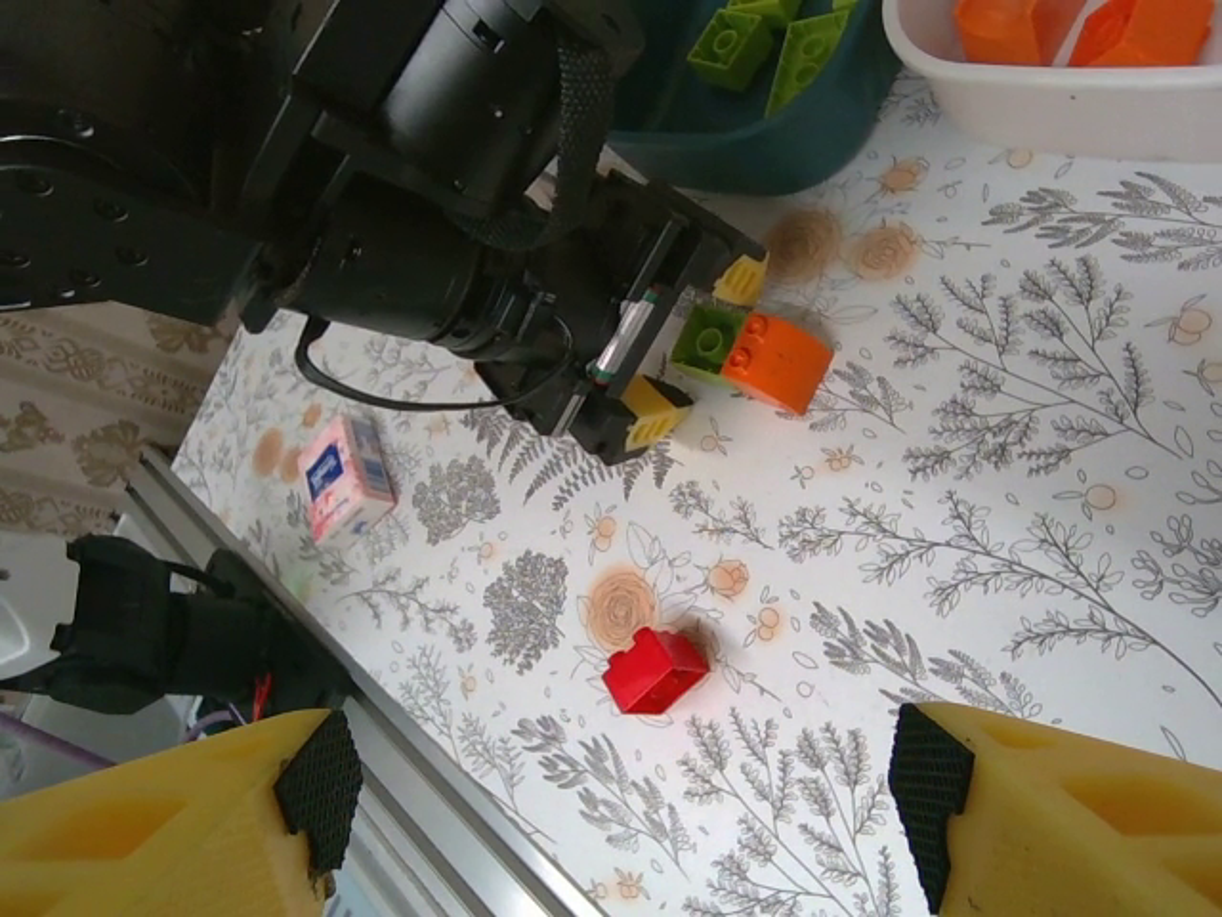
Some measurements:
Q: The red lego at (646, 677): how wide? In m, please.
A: 0.039 m
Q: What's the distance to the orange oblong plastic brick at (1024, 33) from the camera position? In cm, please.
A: Looks like 29.2 cm.
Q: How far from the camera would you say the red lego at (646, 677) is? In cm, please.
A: It's roughly 30.4 cm from the lens.
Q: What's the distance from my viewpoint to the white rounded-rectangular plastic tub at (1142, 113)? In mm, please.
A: I'd estimate 247 mm.
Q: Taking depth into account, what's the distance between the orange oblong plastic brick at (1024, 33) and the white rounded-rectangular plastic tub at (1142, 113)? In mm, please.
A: It comes to 71 mm.
